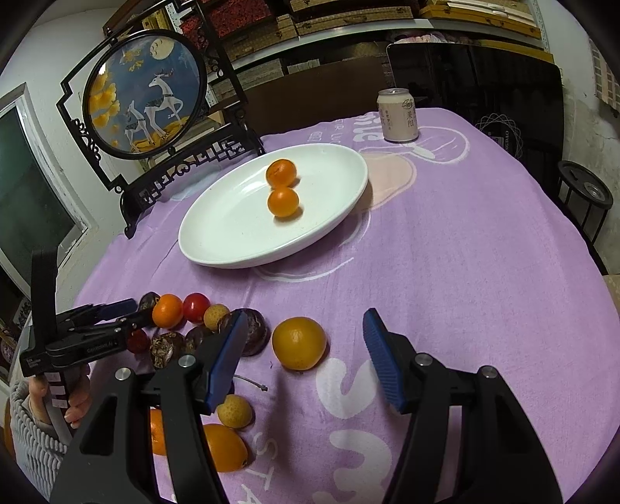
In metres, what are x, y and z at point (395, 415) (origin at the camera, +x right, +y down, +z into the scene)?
(0.052, 0.095, 0.109)

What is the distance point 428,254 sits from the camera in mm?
184

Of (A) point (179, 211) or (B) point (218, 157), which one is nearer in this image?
(A) point (179, 211)

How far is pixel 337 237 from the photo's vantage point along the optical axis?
23.9 centimetres

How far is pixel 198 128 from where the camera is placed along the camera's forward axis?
1078 millimetres

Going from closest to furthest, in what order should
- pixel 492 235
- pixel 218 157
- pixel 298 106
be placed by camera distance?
pixel 492 235 < pixel 218 157 < pixel 298 106

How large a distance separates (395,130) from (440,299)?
30.7 cm

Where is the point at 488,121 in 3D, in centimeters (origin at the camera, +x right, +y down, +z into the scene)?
(81.8, -59.2, 71.5)

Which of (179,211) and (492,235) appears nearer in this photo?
(492,235)

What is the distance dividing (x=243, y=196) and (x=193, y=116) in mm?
258

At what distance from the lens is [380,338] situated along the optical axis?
0.306ft

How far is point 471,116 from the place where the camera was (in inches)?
64.72

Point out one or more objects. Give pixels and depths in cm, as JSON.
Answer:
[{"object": "white oval plate", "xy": [217, 237], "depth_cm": 29.7}, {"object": "yellow-orange citrus", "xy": [298, 343], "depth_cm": 14.2}, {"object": "pale drink can", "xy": [398, 114], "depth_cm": 31.6}]

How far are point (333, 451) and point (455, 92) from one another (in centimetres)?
299.1

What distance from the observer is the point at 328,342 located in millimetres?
164

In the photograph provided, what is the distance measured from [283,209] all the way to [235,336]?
17.7cm

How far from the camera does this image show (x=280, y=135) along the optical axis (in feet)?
1.81

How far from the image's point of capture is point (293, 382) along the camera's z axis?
0.492 feet
